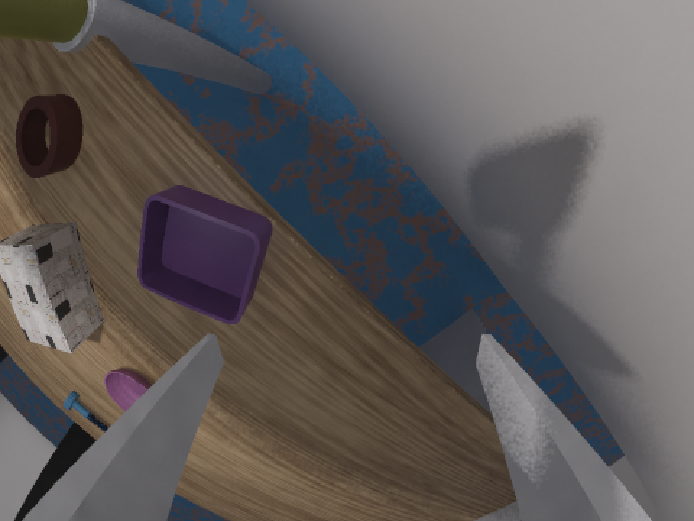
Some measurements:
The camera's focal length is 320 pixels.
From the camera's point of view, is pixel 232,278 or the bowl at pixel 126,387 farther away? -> the bowl at pixel 126,387
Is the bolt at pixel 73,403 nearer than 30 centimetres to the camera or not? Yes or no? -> no
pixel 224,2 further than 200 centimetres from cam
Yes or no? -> no
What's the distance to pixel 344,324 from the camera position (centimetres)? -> 39.8 centimetres or so.
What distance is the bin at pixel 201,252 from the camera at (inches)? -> I'd say 14.2 inches.
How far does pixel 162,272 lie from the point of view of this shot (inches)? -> Its depth is about 14.1 inches.
